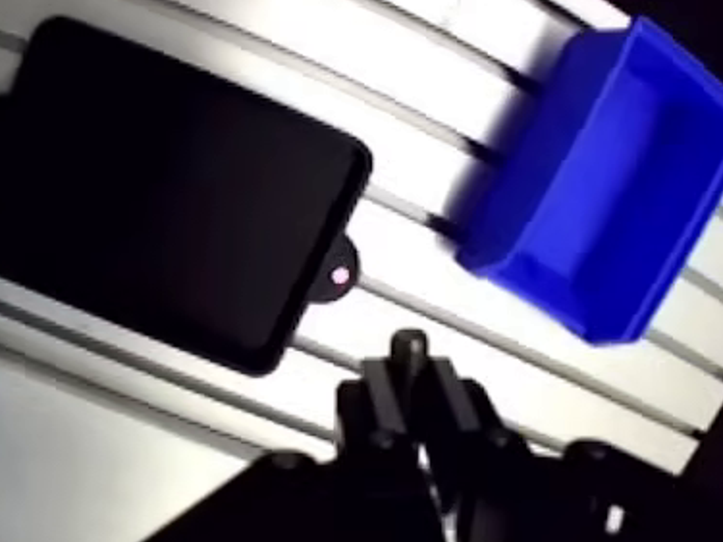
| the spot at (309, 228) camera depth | 42.0 cm |
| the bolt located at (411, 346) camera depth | 18.1 cm |
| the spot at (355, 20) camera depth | 39.8 cm |
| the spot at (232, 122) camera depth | 39.5 cm |
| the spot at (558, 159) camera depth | 37.3 cm |
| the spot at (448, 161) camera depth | 43.0 cm |
